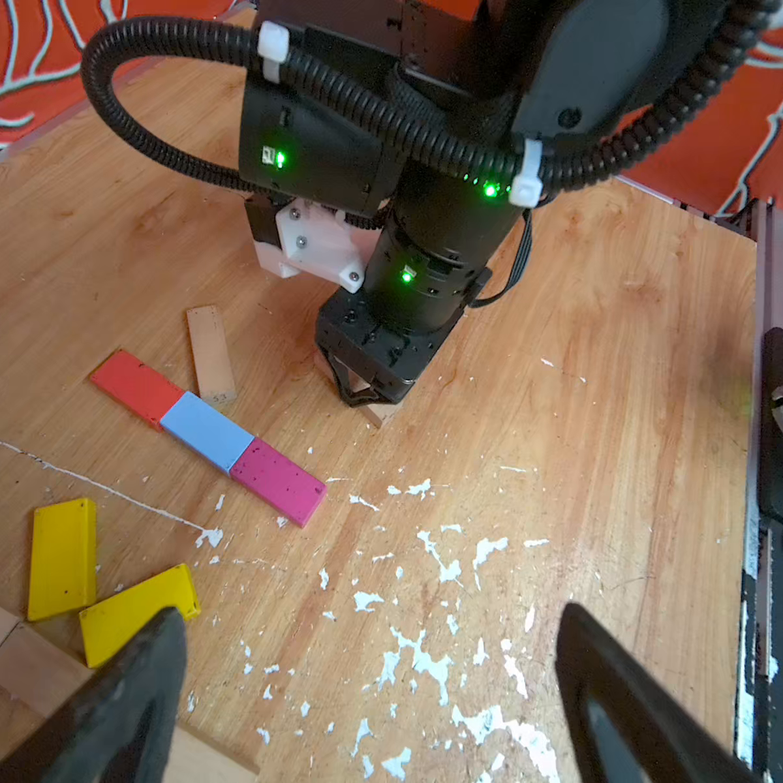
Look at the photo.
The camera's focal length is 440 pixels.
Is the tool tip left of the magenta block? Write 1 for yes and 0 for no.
0
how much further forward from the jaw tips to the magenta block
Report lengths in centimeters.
16.9
